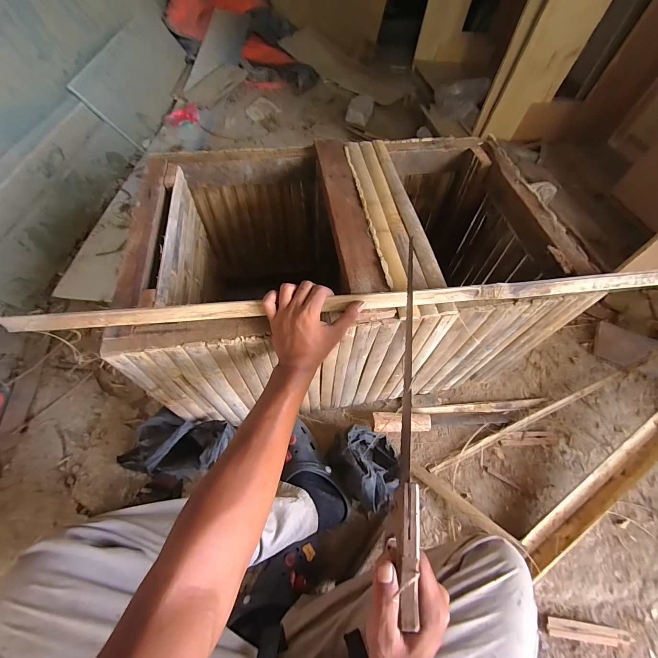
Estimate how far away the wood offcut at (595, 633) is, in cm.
62.3
